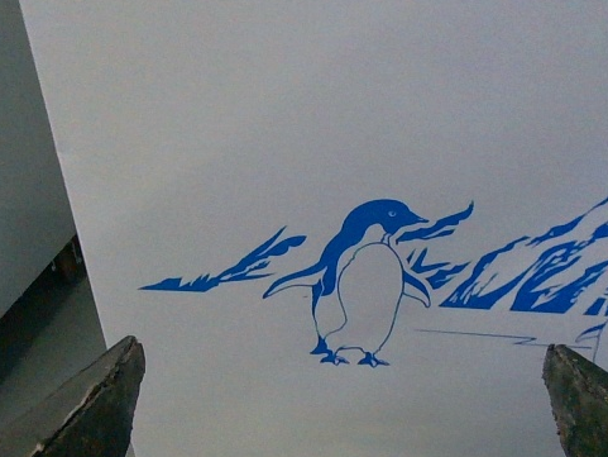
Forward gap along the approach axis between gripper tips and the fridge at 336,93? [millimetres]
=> 166
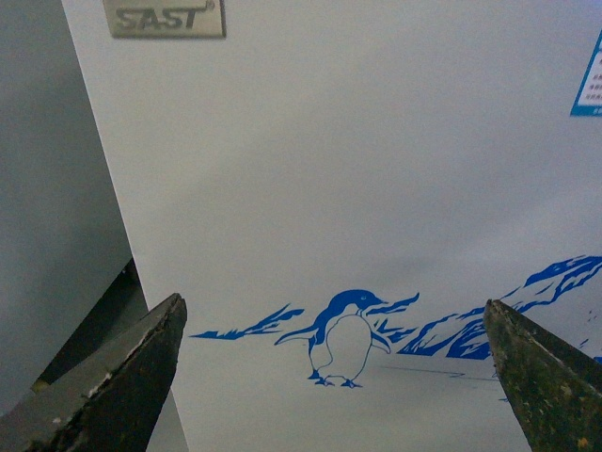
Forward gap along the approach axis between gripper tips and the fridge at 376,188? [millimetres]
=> 161
